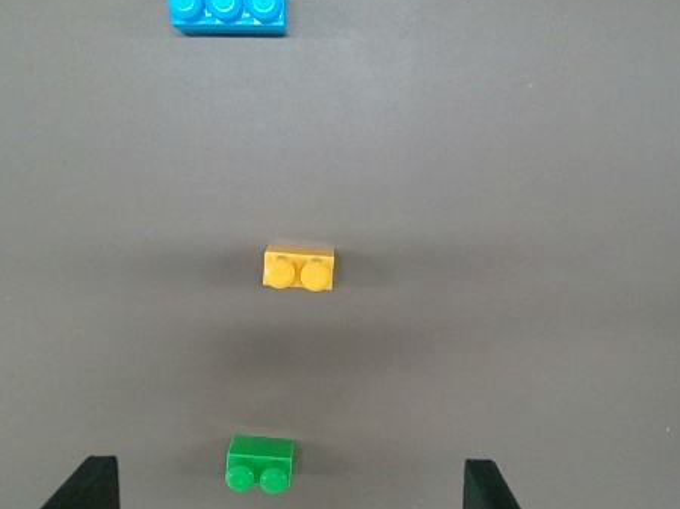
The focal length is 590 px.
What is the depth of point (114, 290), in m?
0.563
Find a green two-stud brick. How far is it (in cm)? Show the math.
Location: (259, 462)
Edges: (225, 461), (293, 467)
Apparent size = √((293 - 225)² + (467 - 461)²) = 68 px
Physical size ≈ 6.5 cm
Distance from the camera = focal length · physical size / apparent size = 590 · 6.5 / 68 = 56.4 cm
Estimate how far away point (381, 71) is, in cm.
52.9
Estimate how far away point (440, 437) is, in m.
0.603
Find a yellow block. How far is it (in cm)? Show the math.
Location: (299, 269)
Edges: (264, 266), (335, 269)
Apparent size = √((335 - 264)² + (269 - 266)²) = 71 px
Physical size ≈ 6.3 cm
Distance from the camera = focal length · physical size / apparent size = 590 · 6.3 / 71 = 52.4 cm
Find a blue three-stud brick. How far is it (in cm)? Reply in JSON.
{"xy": [228, 6], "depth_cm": 47.5}
